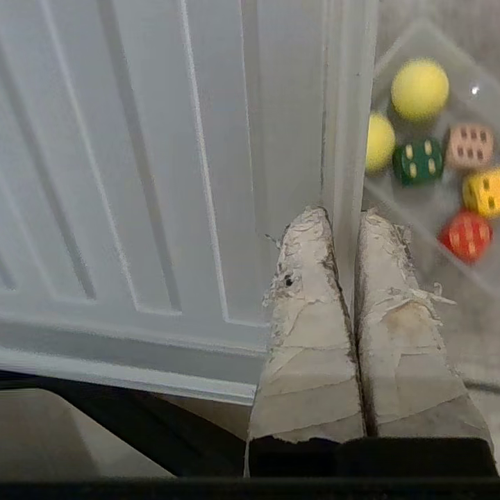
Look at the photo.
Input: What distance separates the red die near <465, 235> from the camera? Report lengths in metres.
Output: Approx. 0.505 metres.
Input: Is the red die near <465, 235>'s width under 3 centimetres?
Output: No.
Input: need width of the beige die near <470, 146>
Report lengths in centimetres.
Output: Approx. 5.4 centimetres.
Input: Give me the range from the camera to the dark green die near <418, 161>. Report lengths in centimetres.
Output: Approx. 50.3 centimetres.
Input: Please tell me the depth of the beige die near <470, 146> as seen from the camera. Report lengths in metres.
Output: Approx. 0.501 metres.
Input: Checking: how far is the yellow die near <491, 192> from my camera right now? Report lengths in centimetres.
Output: Approx. 50.1 centimetres.
